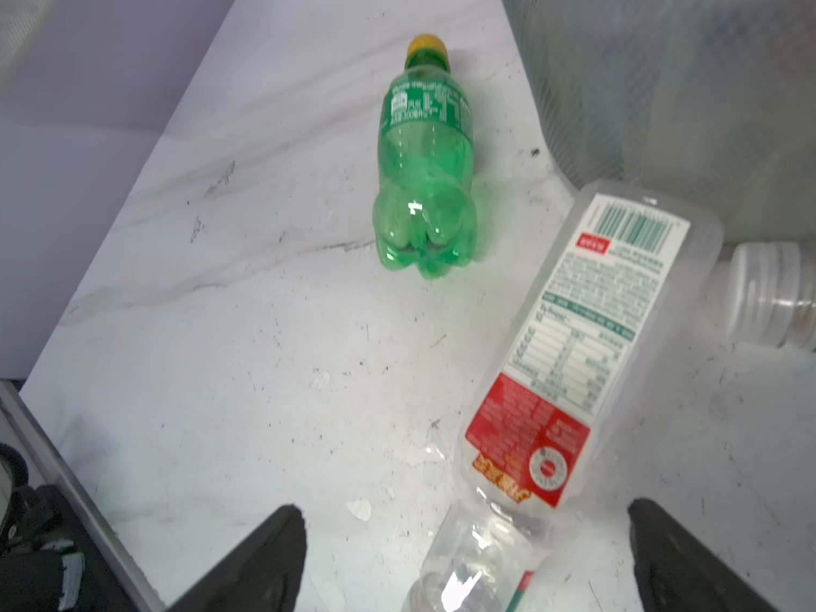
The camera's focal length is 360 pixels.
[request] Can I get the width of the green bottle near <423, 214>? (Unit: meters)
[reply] 0.056 m.
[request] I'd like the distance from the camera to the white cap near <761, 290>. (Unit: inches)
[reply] 5.5 in.
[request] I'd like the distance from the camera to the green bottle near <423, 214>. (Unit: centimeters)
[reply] 19.3 cm.
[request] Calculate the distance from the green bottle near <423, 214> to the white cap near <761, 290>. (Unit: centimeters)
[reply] 15.1 cm.
